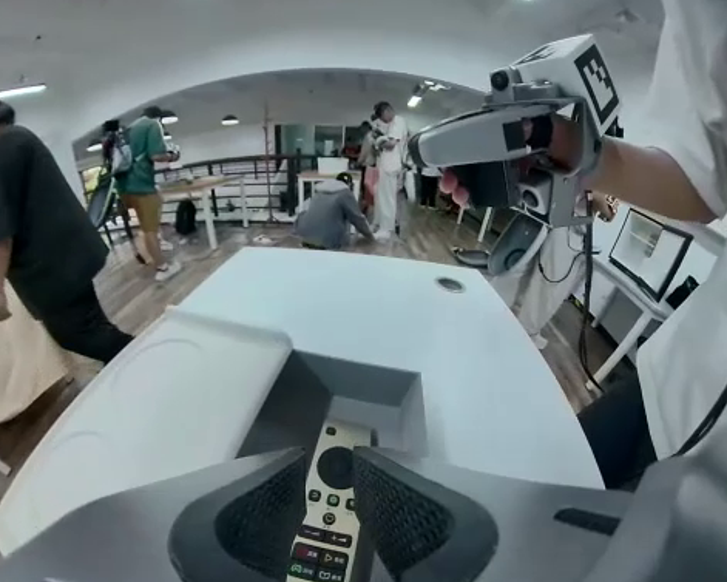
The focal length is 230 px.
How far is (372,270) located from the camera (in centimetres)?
50.9

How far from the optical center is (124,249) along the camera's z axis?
2.428 metres

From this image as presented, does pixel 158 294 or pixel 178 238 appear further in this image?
pixel 178 238

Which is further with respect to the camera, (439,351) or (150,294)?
(150,294)

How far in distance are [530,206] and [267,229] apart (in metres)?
3.378

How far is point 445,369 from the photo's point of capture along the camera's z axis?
0.284 m

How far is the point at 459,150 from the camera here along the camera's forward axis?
0.508 feet

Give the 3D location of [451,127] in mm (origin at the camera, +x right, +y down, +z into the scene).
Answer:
(61, -113, 146)

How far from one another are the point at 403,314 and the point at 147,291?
2380 mm

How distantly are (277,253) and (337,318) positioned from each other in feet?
0.951

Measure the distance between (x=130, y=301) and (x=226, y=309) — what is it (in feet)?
6.918

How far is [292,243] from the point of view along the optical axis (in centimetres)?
275.6

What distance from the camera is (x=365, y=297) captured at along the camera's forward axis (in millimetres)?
417

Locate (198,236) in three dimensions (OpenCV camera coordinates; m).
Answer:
(-2.242, -0.832, 2.795)

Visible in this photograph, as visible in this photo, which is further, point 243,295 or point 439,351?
point 243,295

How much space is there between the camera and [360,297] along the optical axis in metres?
0.416

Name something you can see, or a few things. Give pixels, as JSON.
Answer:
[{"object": "remote control", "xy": [323, 531]}, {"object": "open storage box", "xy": [383, 386]}]

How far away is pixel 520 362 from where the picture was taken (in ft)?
1.023
